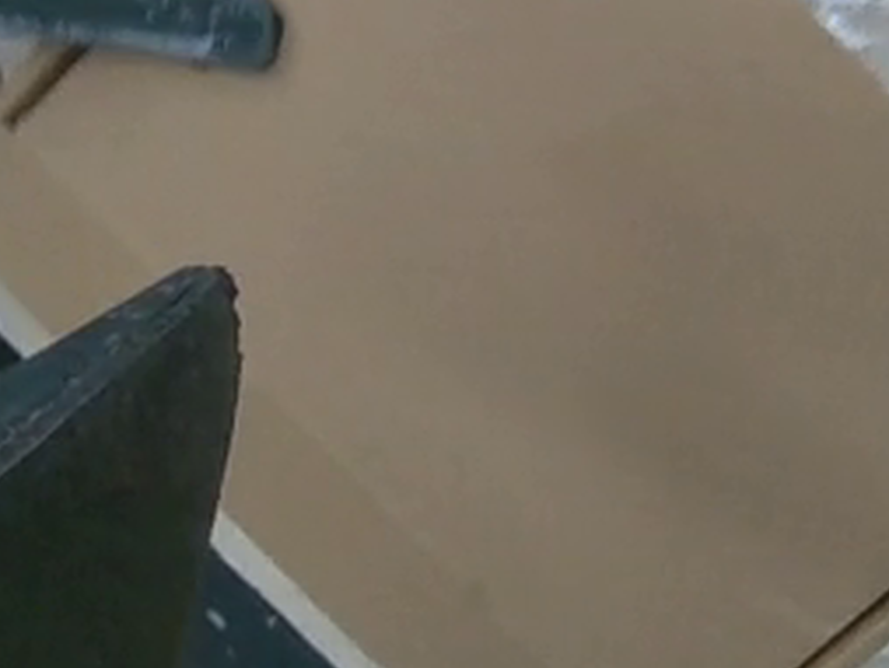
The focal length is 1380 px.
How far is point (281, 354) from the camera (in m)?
0.276
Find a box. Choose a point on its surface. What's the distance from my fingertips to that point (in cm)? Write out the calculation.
Where the fingertips would meet: pixel (568, 295), depth ~ 14.9 cm
Box: pixel (572, 229), depth ~ 26.7 cm
Ahead = object depth - fingertip depth = 26.7 - 14.9 = 11.8 cm
Right of the fingertips ~ 0.0 cm
Down from the fingertips ~ 0.1 cm
Distance = sqrt(ahead**2 + right**2 + down**2) = sqrt(11.8**2 + 0.0**2 + 0.1**2) = 11.8 cm
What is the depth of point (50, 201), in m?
0.277
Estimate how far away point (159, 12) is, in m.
0.262
